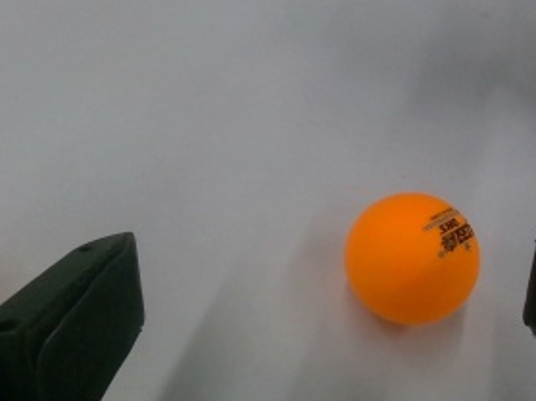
Operator: Looking at the orange ball at (414, 248), how wide is it? Measure in cm. Round it. Write numbers in words.
Robot: Four centimetres
Operator: What's the depth of the orange ball at (414, 248) in this frame? Measure in cm. Round it. Write numbers in words.
Robot: Eleven centimetres
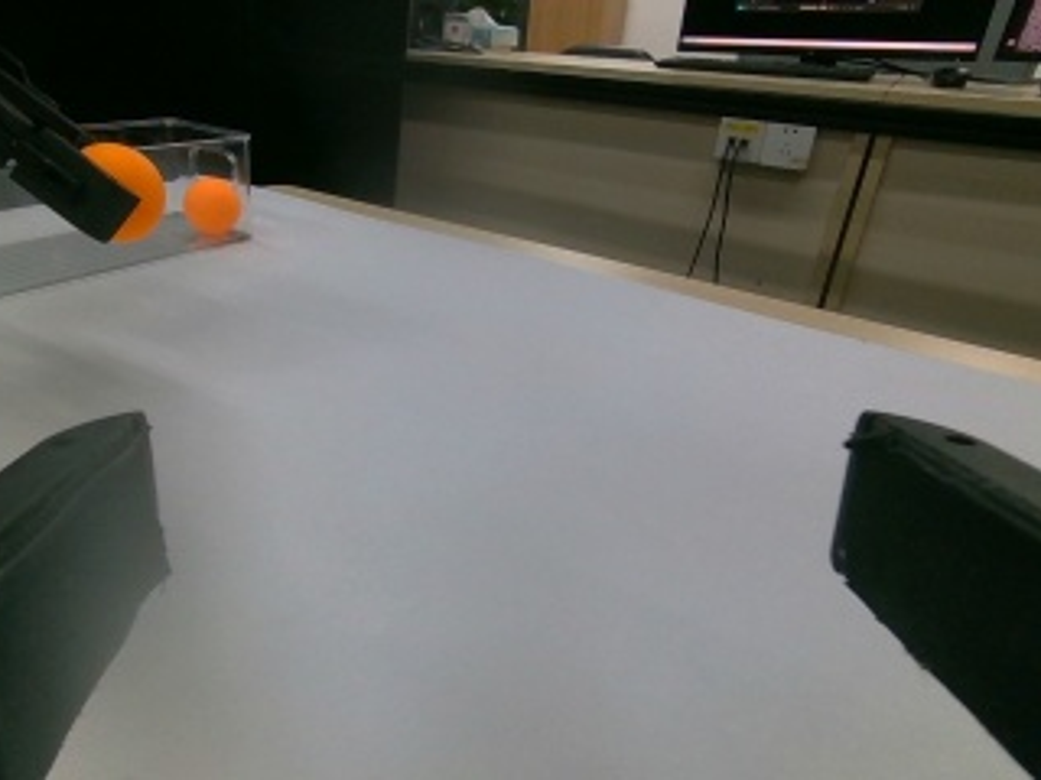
Operator: What's the depth of the orange ball at (209, 199) in this frame? Measure in cm. Round it. Write numbers in words.
Robot: Forty-seven centimetres
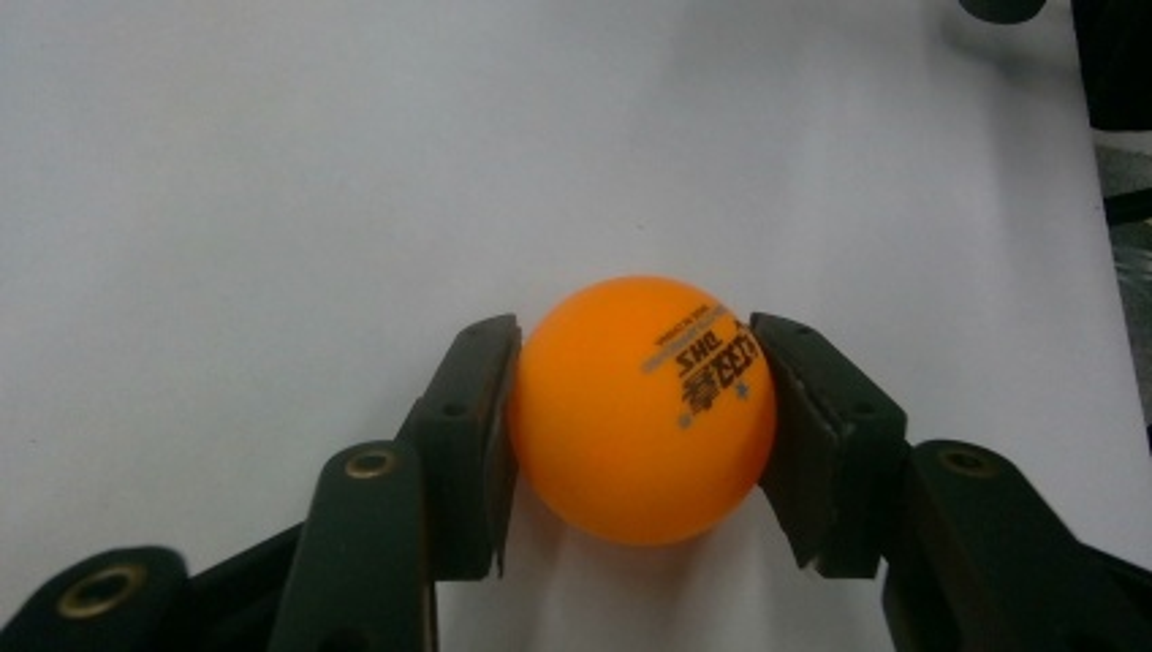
Operator: What's the depth of the orange ball in this frame? Measure in cm. Round it. Write numbers in words.
Robot: Six centimetres
